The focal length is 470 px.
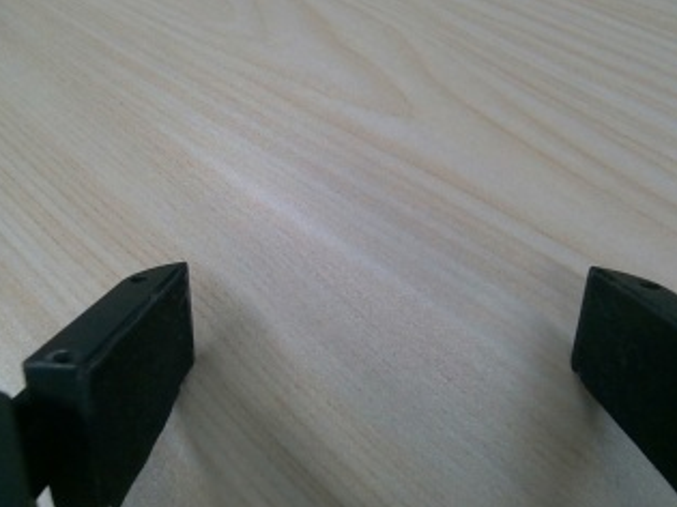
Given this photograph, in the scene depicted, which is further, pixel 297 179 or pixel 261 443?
pixel 297 179

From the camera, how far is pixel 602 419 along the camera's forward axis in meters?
0.096

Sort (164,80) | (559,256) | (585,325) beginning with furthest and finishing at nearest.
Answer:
(164,80) > (559,256) > (585,325)

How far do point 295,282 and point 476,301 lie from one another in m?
0.042

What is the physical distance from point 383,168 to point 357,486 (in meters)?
0.078

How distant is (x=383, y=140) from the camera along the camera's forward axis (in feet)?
0.432

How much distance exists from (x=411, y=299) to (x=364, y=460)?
0.037 metres

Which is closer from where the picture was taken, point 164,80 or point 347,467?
point 347,467

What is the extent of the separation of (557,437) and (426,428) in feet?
0.087

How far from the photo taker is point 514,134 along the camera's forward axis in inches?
5.25

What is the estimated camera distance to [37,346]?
0.336 ft

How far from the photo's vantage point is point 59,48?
0.150 m

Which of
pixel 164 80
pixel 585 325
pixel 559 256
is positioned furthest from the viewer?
pixel 164 80

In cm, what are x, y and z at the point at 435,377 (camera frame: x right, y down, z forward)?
(2.1, 2.7, 10.0)

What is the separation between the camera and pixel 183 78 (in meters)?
0.143

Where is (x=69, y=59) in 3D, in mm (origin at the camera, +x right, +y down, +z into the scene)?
(-85, -62, 147)

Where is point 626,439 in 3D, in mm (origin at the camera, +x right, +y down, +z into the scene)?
(58, 38, 94)

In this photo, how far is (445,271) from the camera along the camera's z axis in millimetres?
112

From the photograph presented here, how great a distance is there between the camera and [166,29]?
154mm

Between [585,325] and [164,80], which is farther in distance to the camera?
[164,80]

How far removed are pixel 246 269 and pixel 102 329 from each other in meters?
0.051

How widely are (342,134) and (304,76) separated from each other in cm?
2.6

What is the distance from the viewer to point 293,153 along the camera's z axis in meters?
0.129
